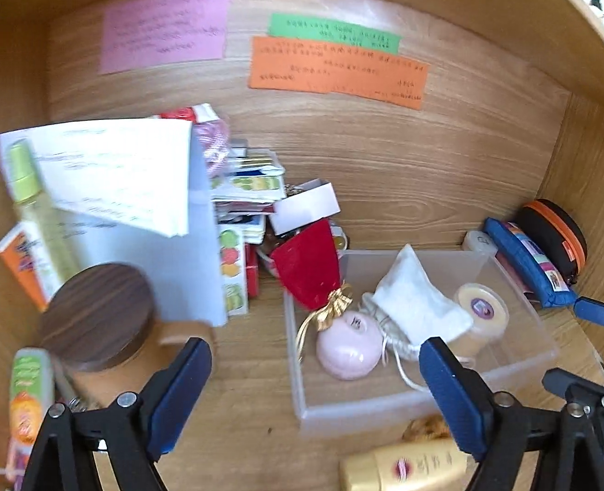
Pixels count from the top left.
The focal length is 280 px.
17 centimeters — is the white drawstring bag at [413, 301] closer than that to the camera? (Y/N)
N
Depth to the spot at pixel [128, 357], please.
12.9 centimeters
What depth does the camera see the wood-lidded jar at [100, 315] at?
13.8 centimeters
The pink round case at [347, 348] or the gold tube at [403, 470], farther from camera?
the pink round case
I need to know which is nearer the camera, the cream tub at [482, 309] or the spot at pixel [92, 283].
the spot at pixel [92, 283]
